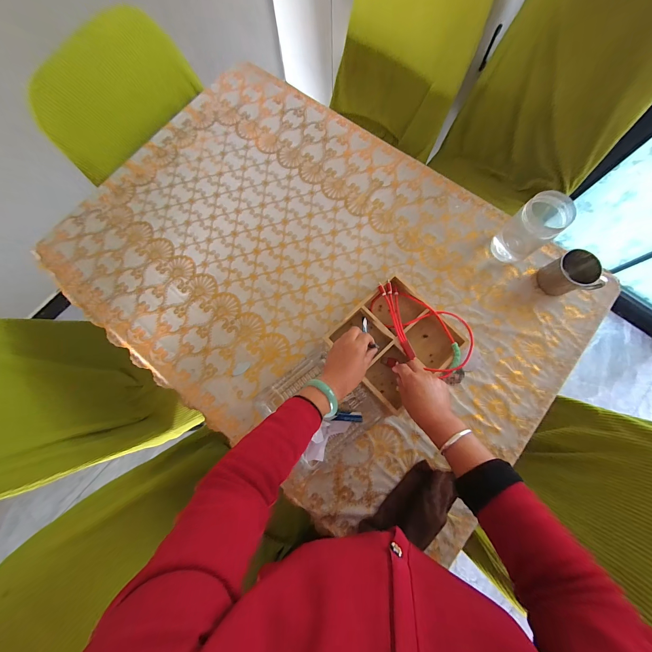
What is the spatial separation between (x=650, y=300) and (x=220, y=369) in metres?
1.811

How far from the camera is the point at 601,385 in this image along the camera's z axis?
4.267ft

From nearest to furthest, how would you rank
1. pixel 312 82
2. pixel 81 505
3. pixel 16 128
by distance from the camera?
pixel 81 505, pixel 16 128, pixel 312 82

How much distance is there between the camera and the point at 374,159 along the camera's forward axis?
683 millimetres

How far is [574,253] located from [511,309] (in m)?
0.146

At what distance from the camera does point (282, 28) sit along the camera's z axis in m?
1.410

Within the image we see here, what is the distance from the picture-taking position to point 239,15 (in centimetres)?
123.0

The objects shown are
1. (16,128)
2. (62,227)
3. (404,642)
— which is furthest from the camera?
(16,128)

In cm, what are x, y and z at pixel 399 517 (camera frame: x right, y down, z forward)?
(12.6, 33.1, 48.2)

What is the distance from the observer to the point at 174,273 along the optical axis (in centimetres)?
63.3

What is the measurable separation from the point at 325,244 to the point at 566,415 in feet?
2.166

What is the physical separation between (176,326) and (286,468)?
407 millimetres

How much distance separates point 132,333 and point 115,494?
1.066 feet

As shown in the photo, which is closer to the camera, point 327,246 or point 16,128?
point 327,246

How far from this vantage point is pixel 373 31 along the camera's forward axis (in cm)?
84.2

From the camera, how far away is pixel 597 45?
653 millimetres

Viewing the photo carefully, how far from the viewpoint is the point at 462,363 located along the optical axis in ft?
1.707

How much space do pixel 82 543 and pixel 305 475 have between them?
38.1 cm

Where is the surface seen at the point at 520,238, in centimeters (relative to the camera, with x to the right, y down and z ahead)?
(40.8, -18.3, 58.4)

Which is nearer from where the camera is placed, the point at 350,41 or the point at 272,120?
the point at 272,120

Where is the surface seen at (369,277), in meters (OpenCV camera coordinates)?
(0.096, -0.107, 0.610)

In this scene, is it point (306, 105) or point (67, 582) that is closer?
point (67, 582)

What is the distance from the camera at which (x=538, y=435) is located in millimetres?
648
